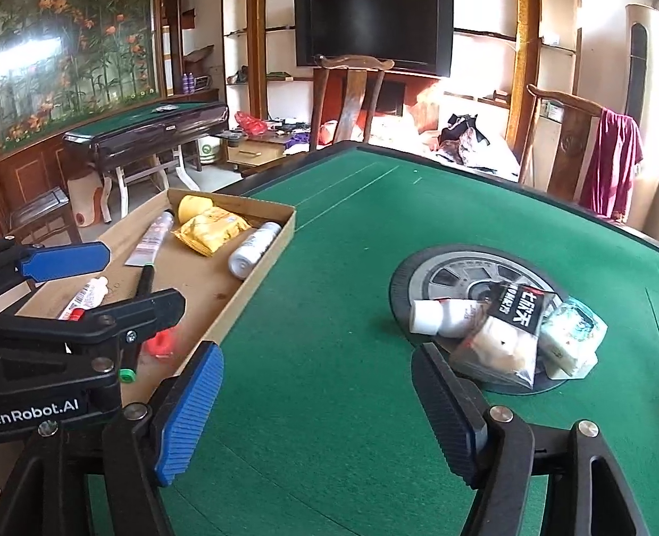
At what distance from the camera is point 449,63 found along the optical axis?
1.691 m

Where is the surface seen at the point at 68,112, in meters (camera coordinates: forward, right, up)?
(1.892, -2.222, 1.333)

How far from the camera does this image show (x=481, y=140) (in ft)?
5.262

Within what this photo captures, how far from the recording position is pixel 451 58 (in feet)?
5.475

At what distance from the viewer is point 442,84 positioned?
190.3 cm

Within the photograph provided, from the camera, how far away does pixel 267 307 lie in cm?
30.6

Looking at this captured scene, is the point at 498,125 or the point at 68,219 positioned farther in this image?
the point at 498,125

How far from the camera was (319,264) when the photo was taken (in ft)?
1.197

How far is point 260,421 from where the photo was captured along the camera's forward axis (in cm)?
20.9

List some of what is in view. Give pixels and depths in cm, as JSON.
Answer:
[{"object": "white bottle", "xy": [439, 318], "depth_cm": 26.1}]

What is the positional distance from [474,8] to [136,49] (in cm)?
290.6

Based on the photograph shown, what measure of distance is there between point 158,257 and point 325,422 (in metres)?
0.266

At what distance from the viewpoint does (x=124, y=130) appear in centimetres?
127.4

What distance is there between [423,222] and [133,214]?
0.401 meters

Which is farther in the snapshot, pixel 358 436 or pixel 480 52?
pixel 480 52

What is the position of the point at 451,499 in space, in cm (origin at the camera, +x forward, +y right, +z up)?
(16.0, 7.9, -14.8)

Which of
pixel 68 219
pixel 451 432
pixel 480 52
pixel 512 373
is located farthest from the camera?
pixel 480 52

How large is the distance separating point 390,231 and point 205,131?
1.665 m
